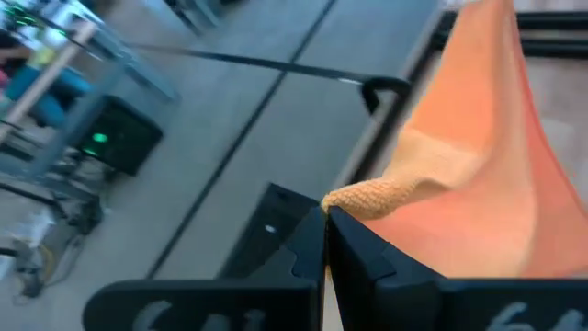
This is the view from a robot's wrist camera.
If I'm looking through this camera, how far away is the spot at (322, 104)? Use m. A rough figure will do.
The camera is separated from the spot at (322, 104) by 1.9 metres.
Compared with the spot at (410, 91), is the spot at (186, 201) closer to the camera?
no
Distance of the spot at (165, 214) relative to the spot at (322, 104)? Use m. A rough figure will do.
A string stretched from the spot at (322, 104) to the spot at (165, 214) would measure 1.3 metres.
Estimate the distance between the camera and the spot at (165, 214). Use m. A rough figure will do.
The camera sees the spot at (165, 214) at a depth of 2.1 metres.
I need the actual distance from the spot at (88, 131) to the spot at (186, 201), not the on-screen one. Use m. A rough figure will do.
distance from the spot at (88, 131) to the spot at (186, 201) is roughly 1.1 metres
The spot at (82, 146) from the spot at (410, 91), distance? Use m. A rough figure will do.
The distance from the spot at (82, 146) to the spot at (410, 91) is 2.7 metres.
